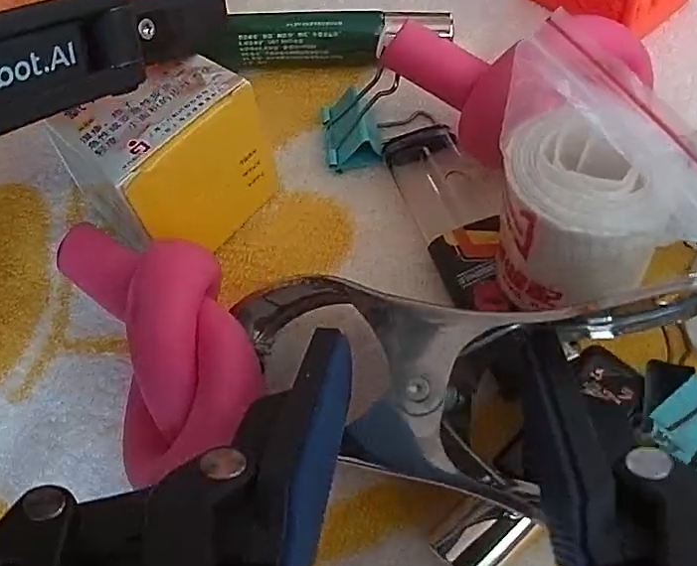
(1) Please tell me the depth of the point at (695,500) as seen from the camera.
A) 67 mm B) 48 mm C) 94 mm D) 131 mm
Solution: A) 67 mm
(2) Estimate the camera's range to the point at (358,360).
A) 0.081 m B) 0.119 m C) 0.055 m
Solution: B) 0.119 m
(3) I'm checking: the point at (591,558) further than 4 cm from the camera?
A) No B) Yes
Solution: B) Yes
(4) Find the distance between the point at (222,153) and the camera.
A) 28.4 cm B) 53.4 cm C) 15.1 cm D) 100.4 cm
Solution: C) 15.1 cm
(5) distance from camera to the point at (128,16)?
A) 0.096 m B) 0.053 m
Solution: A) 0.096 m
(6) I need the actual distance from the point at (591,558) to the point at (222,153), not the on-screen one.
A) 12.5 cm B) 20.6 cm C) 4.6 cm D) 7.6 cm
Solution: A) 12.5 cm
